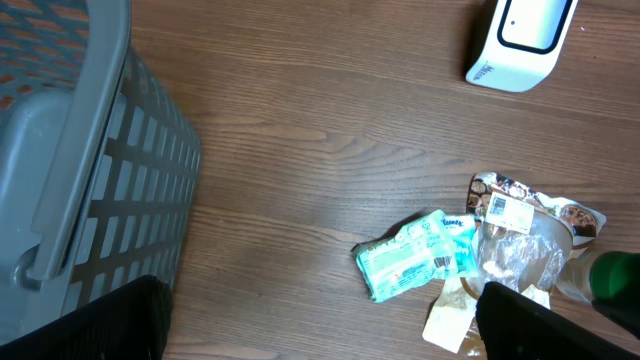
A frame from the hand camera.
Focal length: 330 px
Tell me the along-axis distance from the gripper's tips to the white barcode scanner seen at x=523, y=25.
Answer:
Something like 347 millimetres.
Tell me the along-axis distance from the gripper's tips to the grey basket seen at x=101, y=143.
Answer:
Something like 76 millimetres.
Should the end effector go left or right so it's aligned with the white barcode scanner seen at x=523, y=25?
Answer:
Right!
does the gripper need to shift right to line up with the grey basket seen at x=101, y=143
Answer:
no
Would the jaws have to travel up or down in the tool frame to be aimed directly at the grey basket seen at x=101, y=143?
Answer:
In the gripper frame, pointing straight at the grey basket seen at x=101, y=143 requires the gripper to move up.
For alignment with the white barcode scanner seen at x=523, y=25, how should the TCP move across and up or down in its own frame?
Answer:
The gripper should go 236 millimetres right and 70 millimetres up.
